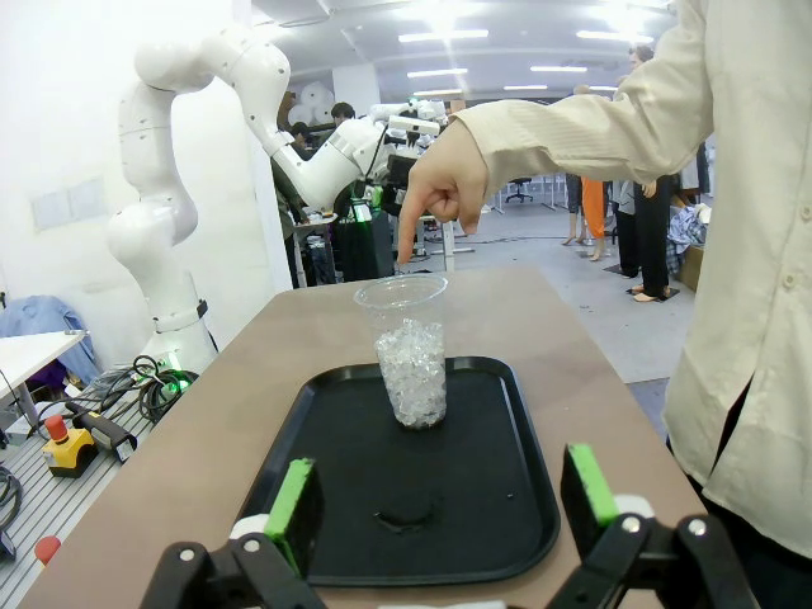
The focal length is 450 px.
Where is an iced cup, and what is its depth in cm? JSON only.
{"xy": [401, 305], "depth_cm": 40.5}
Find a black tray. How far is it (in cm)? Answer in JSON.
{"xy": [472, 472], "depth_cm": 39.9}
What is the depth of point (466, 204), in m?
0.438
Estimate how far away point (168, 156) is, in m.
0.767
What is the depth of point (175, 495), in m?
0.400
